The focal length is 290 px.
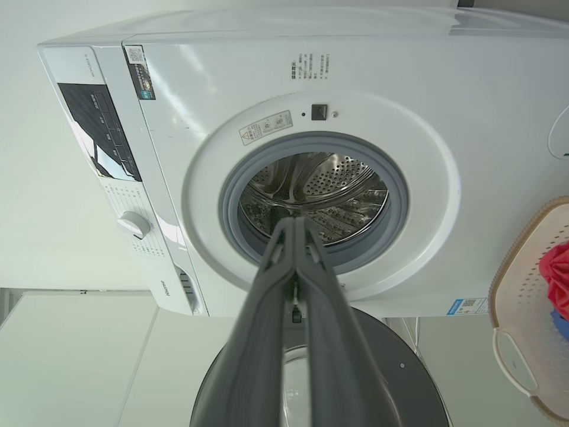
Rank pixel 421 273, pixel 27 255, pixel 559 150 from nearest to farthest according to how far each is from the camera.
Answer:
1. pixel 559 150
2. pixel 421 273
3. pixel 27 255

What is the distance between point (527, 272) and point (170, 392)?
1.36 metres

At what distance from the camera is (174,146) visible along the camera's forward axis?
0.43 m

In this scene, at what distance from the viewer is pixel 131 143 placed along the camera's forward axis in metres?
0.43

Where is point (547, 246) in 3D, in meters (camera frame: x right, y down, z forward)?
(0.429, 0.054, 0.460)

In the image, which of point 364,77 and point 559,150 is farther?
point 559,150

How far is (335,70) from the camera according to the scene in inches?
14.12

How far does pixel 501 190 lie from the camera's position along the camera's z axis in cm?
47.0

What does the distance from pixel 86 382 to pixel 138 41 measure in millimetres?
1546

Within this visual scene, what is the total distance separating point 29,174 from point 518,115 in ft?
5.13

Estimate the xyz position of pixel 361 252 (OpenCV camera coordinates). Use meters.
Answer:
(0.161, 0.082, 0.613)

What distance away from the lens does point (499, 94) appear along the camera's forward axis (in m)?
0.37

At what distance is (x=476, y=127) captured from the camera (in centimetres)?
40.2

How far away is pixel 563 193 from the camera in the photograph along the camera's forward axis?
47.1cm

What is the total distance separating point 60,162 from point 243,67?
113.2cm

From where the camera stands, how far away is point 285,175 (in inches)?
35.61

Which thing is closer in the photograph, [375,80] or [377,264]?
[375,80]
